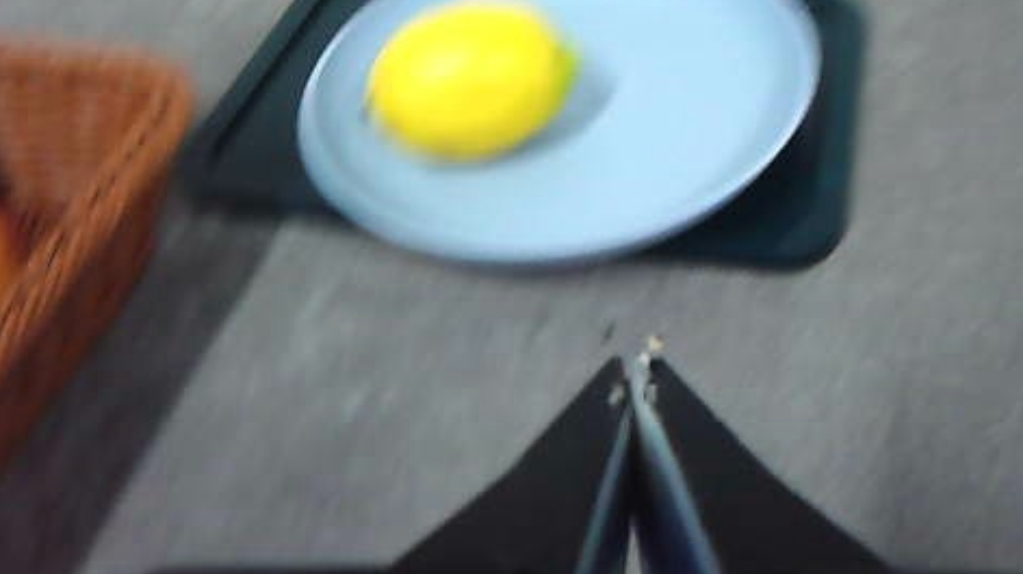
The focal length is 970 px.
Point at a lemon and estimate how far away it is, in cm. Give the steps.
Pixel: (462, 79)
Endpoints: (405, 144), (538, 11)
Size in the image = sqrt((538 - 405)^2 + (144 - 11)^2) = 188 px
True size ≈ 7.2 cm
Depth = focal length * true size / size in the image = 970 * 7.2 / 188 = 37.1 cm
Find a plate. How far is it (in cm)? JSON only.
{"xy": [685, 92], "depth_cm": 40.2}
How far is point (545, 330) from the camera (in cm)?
33.9
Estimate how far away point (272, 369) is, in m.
0.337
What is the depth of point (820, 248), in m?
0.347
